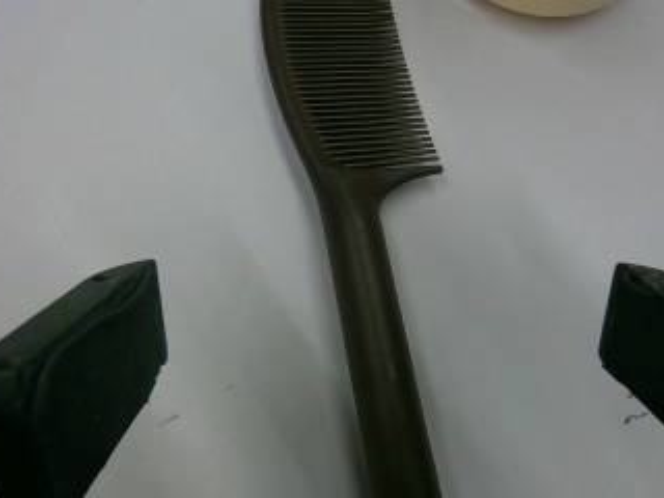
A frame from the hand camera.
Prompt: depth from camera for pixel x=158, y=135
Use a full sentence.
Response: The camera is separated from pixel x=158, y=135 by 155 mm.

Prompt: depth from camera for pixel x=330, y=46
Use a full sentence.
Response: The camera is separated from pixel x=330, y=46 by 164 mm.

Prompt: depth from camera for pixel x=575, y=71
Use a full sentence.
Response: The camera is separated from pixel x=575, y=71 by 178 mm.

Prompt: depth from camera for pixel x=646, y=401
Use a full sentence.
Response: The camera is separated from pixel x=646, y=401 by 79 mm.

Prompt: depth from camera for pixel x=559, y=293
Use a full sentence.
Response: The camera is separated from pixel x=559, y=293 by 155 mm.

Prompt: depth from camera for pixel x=457, y=357
Use a full sentence.
Response: The camera is separated from pixel x=457, y=357 by 146 mm.

